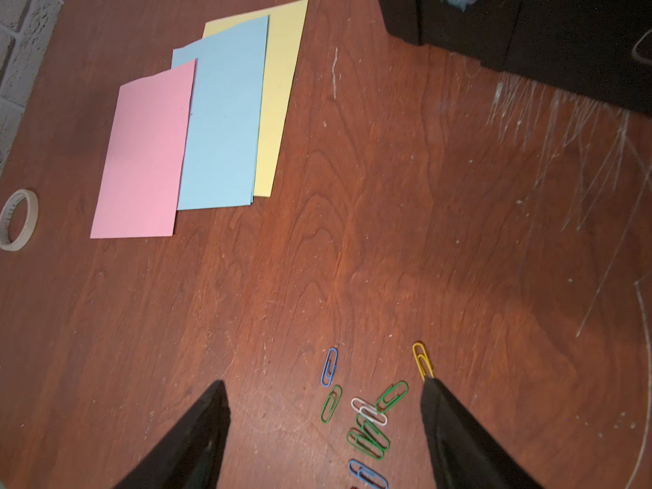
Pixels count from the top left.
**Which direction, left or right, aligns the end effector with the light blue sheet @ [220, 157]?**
I'd say left.

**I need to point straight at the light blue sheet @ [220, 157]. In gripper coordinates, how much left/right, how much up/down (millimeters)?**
Shift 118mm left and 30mm up.

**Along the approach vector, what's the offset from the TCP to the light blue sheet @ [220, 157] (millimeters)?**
238mm.

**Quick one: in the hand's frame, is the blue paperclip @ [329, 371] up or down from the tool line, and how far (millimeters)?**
The gripper should go 96mm down.

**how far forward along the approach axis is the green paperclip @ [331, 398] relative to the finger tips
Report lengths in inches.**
3.0in forward.

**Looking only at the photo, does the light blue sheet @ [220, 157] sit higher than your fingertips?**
Yes.

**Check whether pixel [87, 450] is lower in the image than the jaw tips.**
Yes.

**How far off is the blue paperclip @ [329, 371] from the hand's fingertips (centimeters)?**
I'd put it at 13.1cm.

